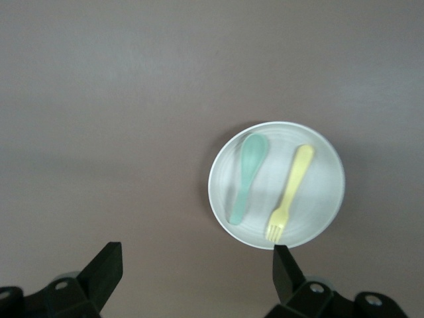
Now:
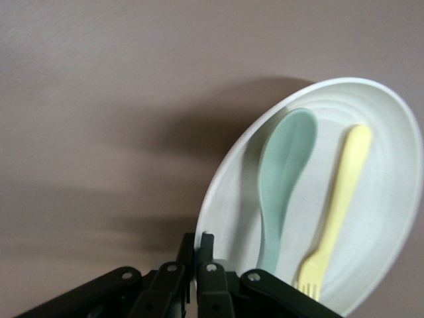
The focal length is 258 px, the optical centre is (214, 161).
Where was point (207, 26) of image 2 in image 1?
[270, 69]
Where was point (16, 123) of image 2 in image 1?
[191, 118]
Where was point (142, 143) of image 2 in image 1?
[241, 125]
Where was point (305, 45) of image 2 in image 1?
[319, 72]
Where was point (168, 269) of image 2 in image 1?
on the gripper
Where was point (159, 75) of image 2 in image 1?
[249, 93]
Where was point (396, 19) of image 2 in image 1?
[371, 52]
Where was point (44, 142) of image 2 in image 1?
[201, 126]
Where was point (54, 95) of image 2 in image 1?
[206, 106]
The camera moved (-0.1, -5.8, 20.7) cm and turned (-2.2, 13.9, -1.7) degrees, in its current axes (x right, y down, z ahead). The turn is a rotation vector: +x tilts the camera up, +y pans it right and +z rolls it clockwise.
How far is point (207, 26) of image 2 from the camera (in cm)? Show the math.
In image 1: (270, 69)
Lens distortion: small
With the camera's turn undone = (270, 69) rotated by (2.2, -13.9, 1.7) degrees = (210, 61)
Shift in y = 61 - 26 = 35 px
Pixels from centre = 61 - 161 = -100 px
Depth = (focal length * move down - pixels from centre * move ahead) / shift = (258 * (-5.8) - (-100) * 20.7) / 35 = (-1496.4 - (-2070)) / 35 = 573.6 / 35 = 16.4 cm
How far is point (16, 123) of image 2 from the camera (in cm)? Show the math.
In image 1: (191, 118)
Lens distortion: small
With the camera's turn undone = (191, 118) rotated by (2.2, -13.9, 1.7) degrees = (126, 103)
Shift in x = 126 - 16 = 110 px
Pixels from centre = 126 - 214 = -88 px
Depth = (focal length * move right - pixels from centre * move ahead) / shift = (258 * (-0.1) - (-88) * 20.7) / 110 = (-25.8 - (-1821.6)) / 110 = 1795.8 / 110 = 16.3 cm
